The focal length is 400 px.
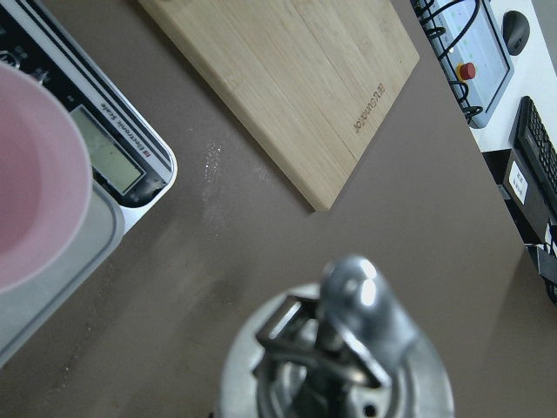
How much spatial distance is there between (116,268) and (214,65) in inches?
6.29

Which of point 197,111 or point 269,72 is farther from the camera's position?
point 269,72

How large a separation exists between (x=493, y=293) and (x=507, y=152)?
0.955 feet

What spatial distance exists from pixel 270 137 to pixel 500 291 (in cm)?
49.8

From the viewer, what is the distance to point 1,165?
0.608ft

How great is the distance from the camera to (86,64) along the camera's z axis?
0.237 metres

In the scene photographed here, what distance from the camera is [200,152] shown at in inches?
12.05

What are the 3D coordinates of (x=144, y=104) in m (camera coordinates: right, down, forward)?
(-0.094, -0.072, 0.280)

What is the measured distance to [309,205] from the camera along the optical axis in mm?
375

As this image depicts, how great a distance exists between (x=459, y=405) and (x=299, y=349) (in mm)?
433

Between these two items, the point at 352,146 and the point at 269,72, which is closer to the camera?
the point at 269,72

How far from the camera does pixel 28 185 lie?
0.586ft

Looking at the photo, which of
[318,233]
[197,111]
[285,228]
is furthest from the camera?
[318,233]

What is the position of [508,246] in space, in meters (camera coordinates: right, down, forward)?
(0.369, 0.062, 0.648)

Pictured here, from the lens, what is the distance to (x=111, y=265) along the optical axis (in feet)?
0.864

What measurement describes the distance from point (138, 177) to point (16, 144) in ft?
0.291

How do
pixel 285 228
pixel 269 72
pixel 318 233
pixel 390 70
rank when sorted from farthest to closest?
pixel 390 70 > pixel 318 233 > pixel 285 228 > pixel 269 72

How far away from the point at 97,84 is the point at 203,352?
199 mm

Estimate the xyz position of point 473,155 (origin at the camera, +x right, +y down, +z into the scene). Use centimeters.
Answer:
(27.8, -7.5, 57.9)

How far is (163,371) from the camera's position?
0.283 meters

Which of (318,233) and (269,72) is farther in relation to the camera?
(318,233)

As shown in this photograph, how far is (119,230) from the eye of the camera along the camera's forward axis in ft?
0.760

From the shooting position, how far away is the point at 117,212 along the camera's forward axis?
0.760 ft
